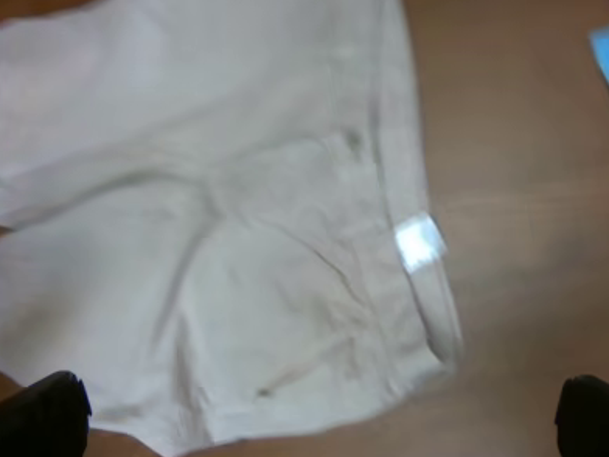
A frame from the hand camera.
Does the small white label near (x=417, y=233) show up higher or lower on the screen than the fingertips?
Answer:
The small white label near (x=417, y=233) is higher in the picture.
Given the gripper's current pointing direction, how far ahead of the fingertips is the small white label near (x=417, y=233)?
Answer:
Close to 359 millimeters.
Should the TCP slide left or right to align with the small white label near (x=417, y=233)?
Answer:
Right, I think.
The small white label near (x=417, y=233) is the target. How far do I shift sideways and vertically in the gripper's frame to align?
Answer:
Shift 88 millimeters right and 142 millimeters down.
